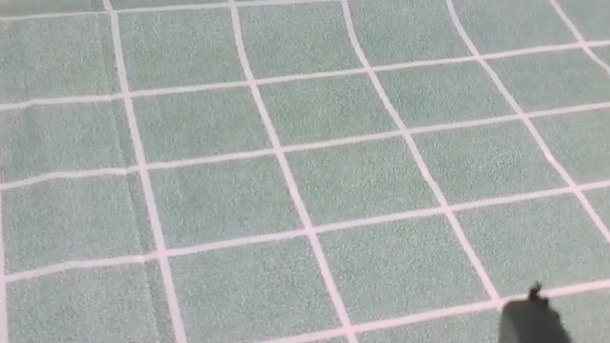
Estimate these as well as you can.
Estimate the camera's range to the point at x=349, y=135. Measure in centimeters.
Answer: 32.4 centimeters
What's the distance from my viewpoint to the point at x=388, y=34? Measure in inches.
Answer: 14.7 inches
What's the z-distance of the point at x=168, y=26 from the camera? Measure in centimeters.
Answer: 36.2 centimeters
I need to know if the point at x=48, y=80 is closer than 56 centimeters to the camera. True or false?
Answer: True
